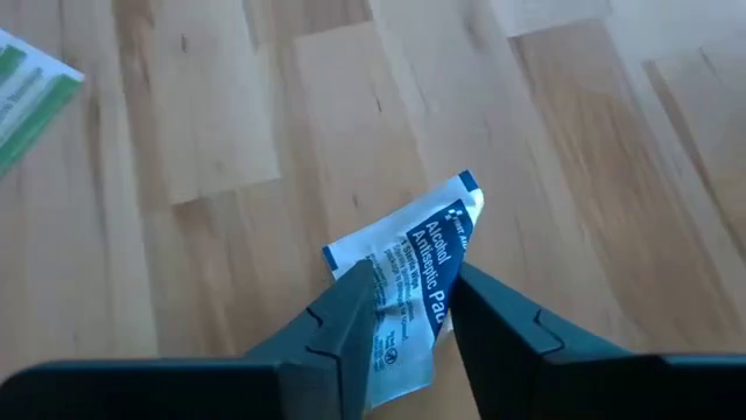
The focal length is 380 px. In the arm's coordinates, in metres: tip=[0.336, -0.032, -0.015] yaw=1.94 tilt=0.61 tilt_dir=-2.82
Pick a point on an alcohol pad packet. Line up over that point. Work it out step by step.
Alcohol pad packet: at (407, 271)
Spot straight below the gripper: (417, 275)
Error right in the image ≈ -0.004 m
Error up in the image ≈ 0.000 m
Image right, in the arm's axes = (cos(yaw), sin(yaw)) = (cos(1.94), sin(1.94)) = (-0.361, 0.933)
Image up, in the arm's axes = (-sin(yaw), cos(yaw)) = (-0.933, -0.361)
Move = error right · image right + error up · image up = -0.004 · (-0.361, 0.933) + 0.000 · (-0.933, -0.361) = (0.001, -0.004) m
Target = tip + move = (0.336, -0.032) + (0.001, -0.004) = (0.337, -0.036) m
Distance to move = √(0.001² + (-0.004)²) = 0.004 m
Lined up before moving (within 0.02 m)? 0.004 < 0.02, so yes
